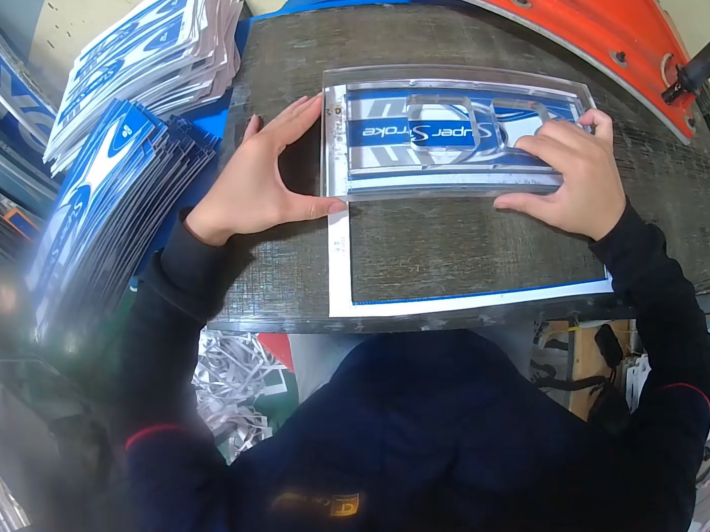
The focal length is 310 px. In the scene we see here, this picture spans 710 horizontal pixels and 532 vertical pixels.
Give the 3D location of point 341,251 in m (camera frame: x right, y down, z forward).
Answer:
(-0.012, -0.013, 0.278)

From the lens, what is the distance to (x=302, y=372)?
54.8cm

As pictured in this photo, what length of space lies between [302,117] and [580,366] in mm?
718

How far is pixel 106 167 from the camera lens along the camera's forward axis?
0.24 metres

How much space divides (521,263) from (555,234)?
0.05 meters

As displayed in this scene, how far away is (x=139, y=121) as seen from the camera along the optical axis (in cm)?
24.5

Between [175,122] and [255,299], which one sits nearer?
[255,299]

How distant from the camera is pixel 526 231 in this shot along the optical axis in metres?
0.27

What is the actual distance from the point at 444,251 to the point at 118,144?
14.07 inches

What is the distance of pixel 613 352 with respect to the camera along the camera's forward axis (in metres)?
0.51

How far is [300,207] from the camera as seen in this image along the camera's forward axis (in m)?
0.25

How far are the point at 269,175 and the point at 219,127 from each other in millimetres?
167

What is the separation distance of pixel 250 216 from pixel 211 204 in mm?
41

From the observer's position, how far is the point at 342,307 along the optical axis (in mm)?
271

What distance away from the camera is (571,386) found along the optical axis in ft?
1.79

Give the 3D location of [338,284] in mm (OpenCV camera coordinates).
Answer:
(-15, 16, 274)

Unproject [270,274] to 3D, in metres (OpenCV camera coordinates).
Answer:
(-0.078, 0.008, 0.280)

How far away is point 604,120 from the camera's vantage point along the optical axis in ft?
0.60

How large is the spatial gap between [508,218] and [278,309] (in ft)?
0.77
